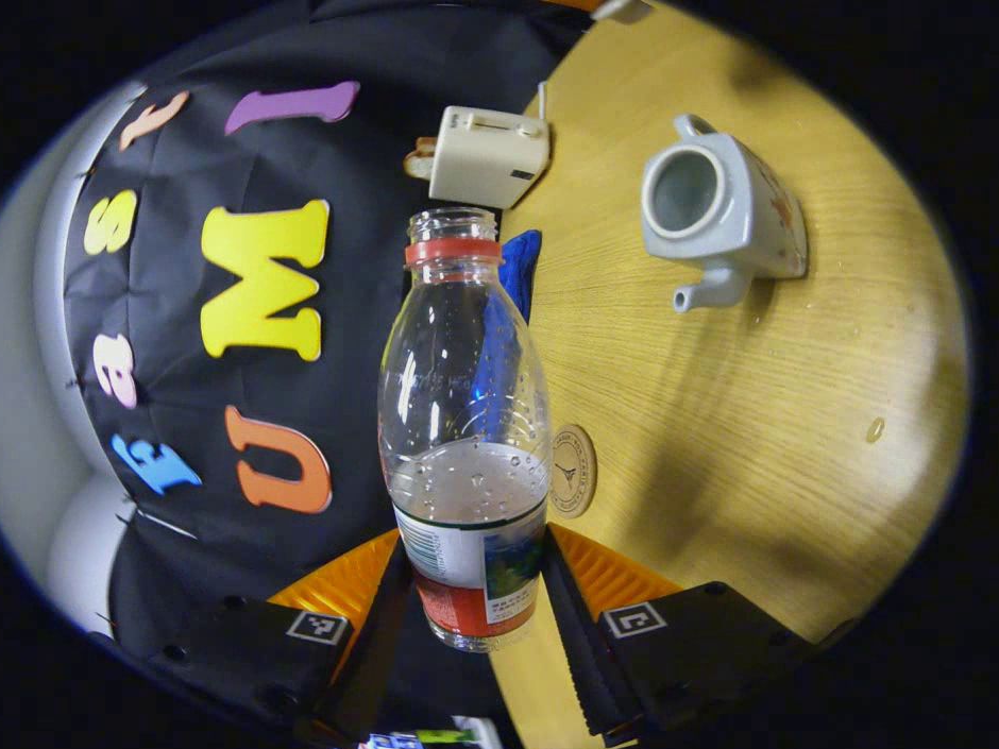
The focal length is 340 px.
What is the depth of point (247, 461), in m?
0.646
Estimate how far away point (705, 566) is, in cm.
12.0
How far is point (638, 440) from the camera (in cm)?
20.2
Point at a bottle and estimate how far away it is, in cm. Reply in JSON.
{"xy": [462, 405], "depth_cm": 8.9}
